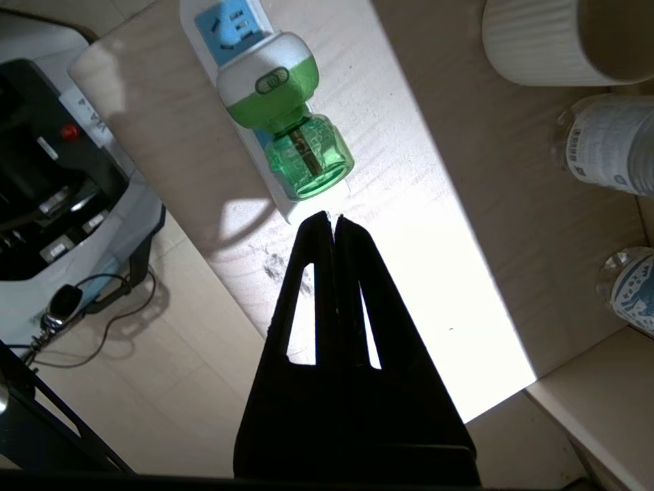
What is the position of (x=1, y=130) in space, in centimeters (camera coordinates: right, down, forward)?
(-60.2, -21.2, 76.4)

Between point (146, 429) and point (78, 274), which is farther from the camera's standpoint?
point (146, 429)

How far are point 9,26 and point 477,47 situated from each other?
0.772m

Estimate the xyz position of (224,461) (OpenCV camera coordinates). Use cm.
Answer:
(-32.9, 68.9, 137.6)

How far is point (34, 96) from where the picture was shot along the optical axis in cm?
74.8

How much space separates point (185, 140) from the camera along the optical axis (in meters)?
0.323

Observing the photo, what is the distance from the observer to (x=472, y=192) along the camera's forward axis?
0.391 meters

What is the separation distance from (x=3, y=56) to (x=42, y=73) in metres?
0.060

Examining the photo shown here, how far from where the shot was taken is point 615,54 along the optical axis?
0.940ft

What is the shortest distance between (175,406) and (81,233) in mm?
645

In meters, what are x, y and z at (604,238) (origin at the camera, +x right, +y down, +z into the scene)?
(0.265, -0.007, 0.439)

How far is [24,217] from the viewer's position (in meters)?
0.798

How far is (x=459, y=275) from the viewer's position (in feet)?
1.384

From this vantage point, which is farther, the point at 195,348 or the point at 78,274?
the point at 195,348

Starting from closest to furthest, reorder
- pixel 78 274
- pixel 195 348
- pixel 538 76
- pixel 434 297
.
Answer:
pixel 538 76, pixel 434 297, pixel 78 274, pixel 195 348

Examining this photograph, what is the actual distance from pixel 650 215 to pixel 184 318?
3.502 feet

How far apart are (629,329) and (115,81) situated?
53.1 centimetres

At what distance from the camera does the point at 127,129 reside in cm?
30.8

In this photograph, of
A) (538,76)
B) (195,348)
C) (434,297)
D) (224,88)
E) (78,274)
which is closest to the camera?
(224,88)

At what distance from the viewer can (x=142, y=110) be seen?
1.002 ft

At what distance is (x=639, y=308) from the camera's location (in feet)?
1.317

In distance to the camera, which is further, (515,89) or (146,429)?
(146,429)

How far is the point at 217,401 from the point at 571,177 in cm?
118.3
